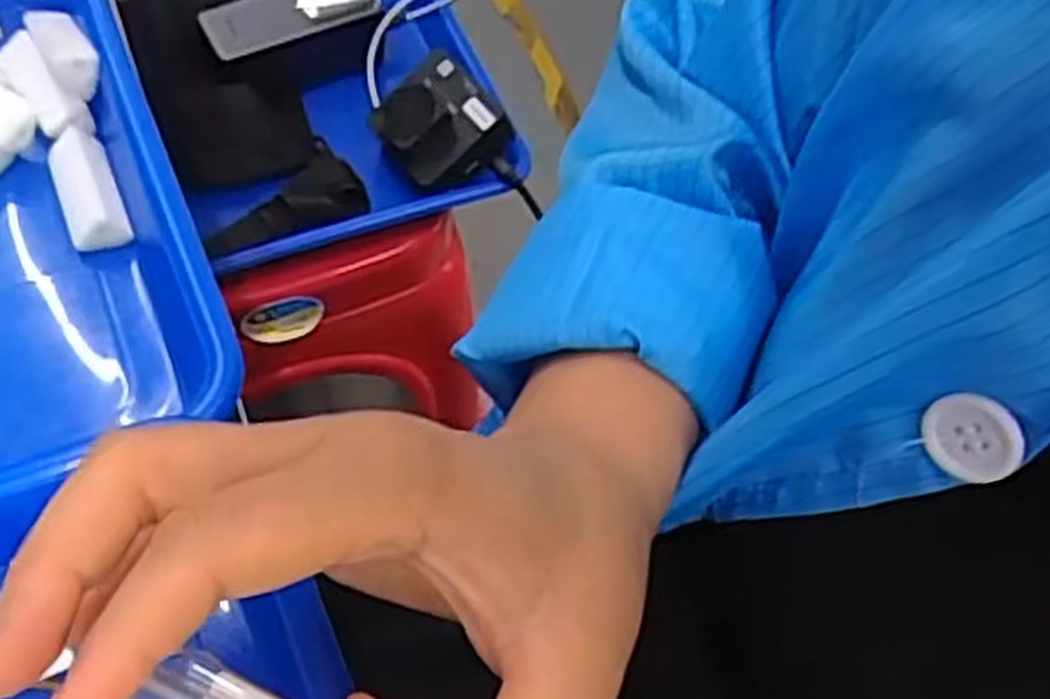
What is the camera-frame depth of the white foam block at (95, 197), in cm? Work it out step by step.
Edges: (64, 127), (108, 251)
Physical span across the line of sight: about 4.6 cm
Span in the image = sqrt((108 - 64)^2 + (251 - 127)^2) = 132 px
Focal length: about 1020 px
Distance from the camera = focal length * physical span / span in the image = 1020 * 4.6 / 132 = 35.5 cm
